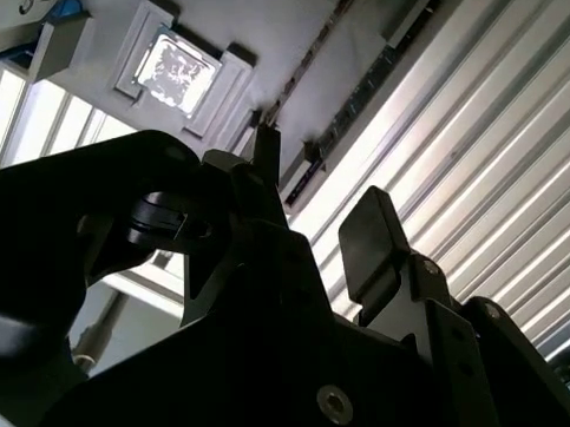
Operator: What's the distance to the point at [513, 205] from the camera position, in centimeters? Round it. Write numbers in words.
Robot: Thirty centimetres.
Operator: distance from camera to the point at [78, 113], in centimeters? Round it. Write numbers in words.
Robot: Twenty-eight centimetres.
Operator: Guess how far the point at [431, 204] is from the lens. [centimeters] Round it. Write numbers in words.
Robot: Thirty centimetres.
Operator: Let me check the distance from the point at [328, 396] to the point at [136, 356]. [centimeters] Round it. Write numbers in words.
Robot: Three centimetres.
